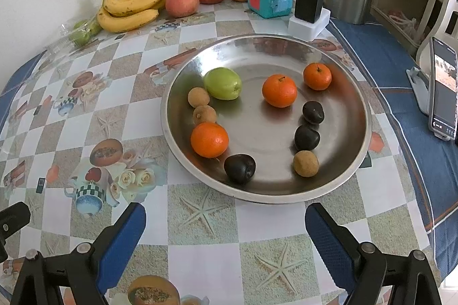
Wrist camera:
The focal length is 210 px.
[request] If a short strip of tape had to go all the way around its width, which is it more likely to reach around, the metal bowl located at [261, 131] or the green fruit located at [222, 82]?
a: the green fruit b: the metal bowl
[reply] a: the green fruit
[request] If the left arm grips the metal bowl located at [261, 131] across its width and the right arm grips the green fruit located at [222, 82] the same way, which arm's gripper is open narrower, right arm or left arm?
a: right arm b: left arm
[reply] a: right arm
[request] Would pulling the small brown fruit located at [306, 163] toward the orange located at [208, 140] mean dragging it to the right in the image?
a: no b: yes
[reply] a: no
